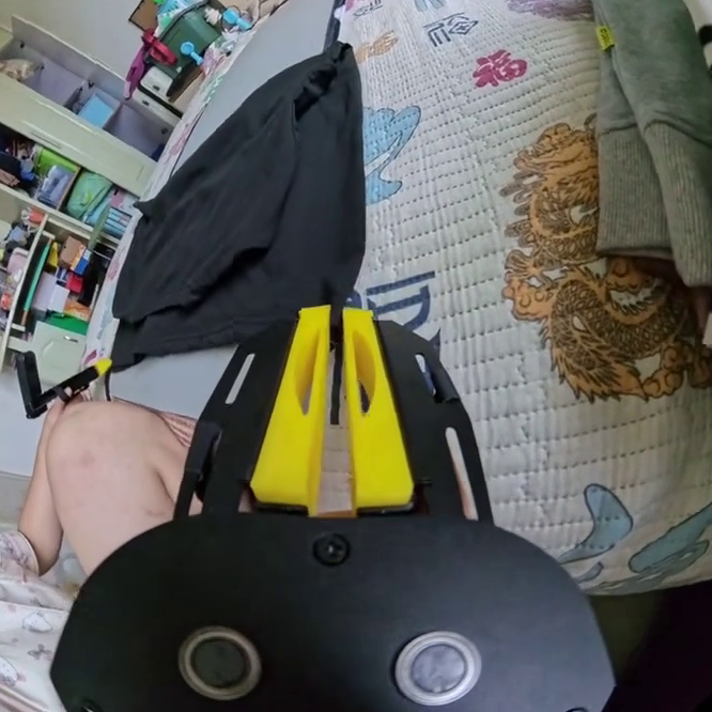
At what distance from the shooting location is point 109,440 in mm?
296

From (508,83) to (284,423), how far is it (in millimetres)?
328

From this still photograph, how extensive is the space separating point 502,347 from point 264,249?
24.0 centimetres

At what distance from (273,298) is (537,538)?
0.898 feet

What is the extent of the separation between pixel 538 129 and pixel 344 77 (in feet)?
0.946

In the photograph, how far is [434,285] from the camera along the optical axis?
0.205 meters

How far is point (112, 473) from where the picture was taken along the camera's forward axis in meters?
0.274

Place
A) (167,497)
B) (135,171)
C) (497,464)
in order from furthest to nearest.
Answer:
(135,171) > (167,497) > (497,464)

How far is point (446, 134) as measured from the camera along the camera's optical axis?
21.7cm

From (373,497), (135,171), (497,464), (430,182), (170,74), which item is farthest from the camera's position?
(135,171)

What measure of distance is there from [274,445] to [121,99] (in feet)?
13.134

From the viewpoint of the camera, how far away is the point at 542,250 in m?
0.166

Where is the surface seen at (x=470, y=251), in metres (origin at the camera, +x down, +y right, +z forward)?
(-0.070, 0.081, 0.193)

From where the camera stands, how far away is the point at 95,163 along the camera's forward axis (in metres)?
1.810

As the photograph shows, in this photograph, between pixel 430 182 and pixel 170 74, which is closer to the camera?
pixel 430 182

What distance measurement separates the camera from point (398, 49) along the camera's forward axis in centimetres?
26.7

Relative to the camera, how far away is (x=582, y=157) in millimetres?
150

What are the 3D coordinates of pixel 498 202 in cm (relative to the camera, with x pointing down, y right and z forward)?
(-10.7, 10.5, 18.5)

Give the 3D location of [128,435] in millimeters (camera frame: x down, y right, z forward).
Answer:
(112, -292, 320)

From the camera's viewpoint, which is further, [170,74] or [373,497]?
[170,74]

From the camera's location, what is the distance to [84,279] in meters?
2.298

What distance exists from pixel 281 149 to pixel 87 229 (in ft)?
9.840

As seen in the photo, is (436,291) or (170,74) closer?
(436,291)
